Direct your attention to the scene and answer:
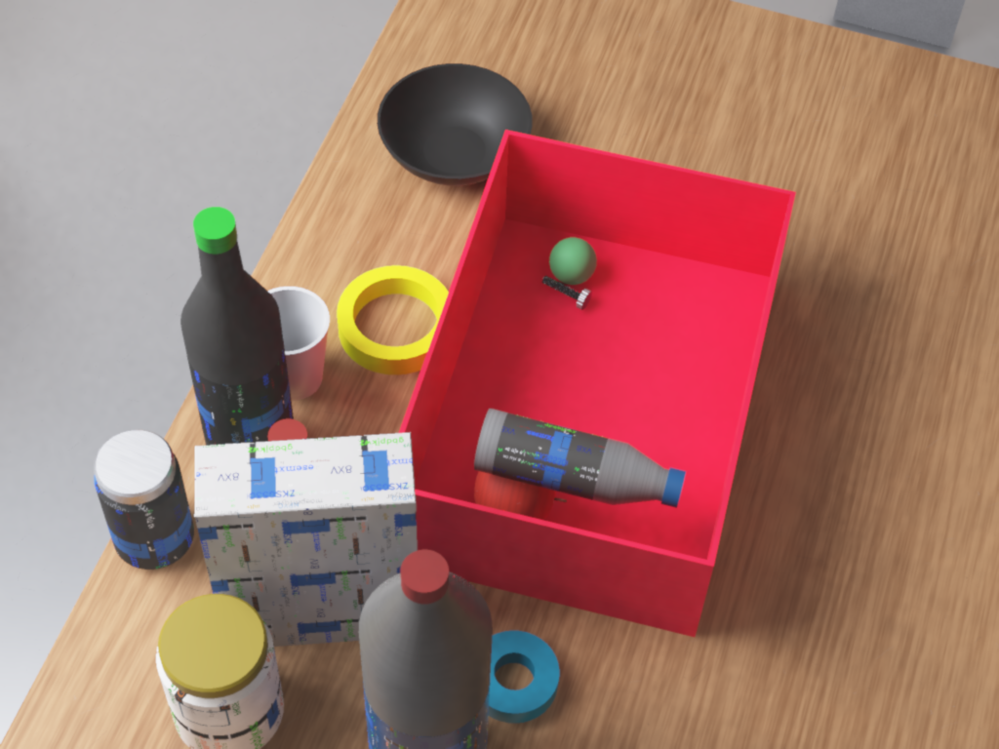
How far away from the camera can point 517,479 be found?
54.67 inches

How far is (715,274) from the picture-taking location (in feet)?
5.330

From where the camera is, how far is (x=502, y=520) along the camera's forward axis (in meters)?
1.346

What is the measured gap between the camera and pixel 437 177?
162.6 cm

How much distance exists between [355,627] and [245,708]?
0.136 metres

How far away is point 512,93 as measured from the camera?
1695mm

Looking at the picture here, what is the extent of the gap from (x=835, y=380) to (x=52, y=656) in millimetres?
707

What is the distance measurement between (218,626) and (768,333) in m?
0.588

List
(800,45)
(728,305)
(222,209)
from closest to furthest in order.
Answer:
(222,209) → (728,305) → (800,45)

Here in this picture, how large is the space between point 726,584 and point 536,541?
18.5 centimetres

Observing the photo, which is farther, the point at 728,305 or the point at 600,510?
the point at 728,305

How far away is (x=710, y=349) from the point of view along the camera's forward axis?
157.6 cm

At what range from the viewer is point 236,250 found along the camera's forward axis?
1.281 metres

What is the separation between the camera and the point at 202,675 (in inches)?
49.43

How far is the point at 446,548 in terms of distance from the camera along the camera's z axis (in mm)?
1406

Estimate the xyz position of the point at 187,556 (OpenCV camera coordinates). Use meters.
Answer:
(-0.256, 0.149, 1.449)

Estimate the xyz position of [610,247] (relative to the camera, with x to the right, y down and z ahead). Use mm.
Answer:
(103, -118, 1640)

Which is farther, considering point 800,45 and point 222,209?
point 800,45

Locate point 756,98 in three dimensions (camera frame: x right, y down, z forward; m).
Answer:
(0.255, -0.274, 1.755)

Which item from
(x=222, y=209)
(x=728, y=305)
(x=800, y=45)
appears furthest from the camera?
(x=800, y=45)

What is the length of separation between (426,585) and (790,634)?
1.446 feet

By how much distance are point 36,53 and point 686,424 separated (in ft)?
5.907
